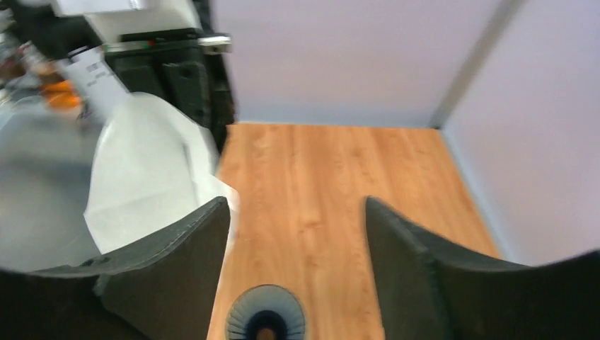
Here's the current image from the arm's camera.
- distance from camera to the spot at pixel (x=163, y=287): 0.08 m.
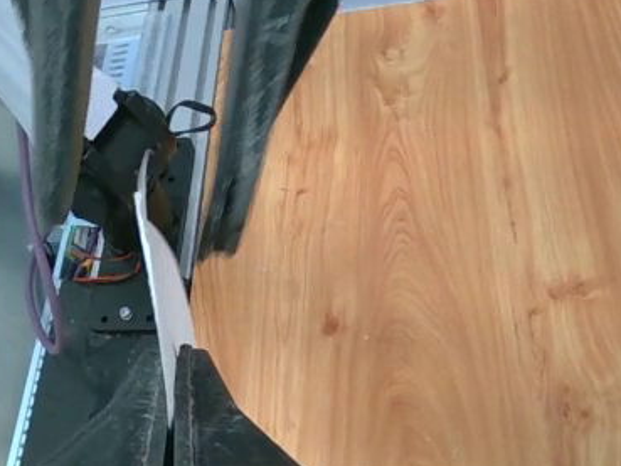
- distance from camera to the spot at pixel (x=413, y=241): 0.59 m.
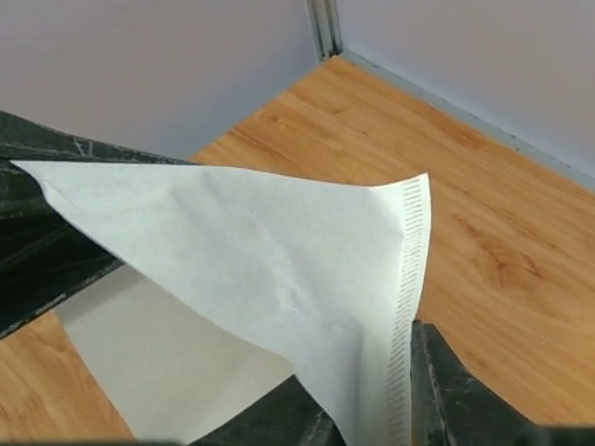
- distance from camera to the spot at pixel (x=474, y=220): 0.68 m.
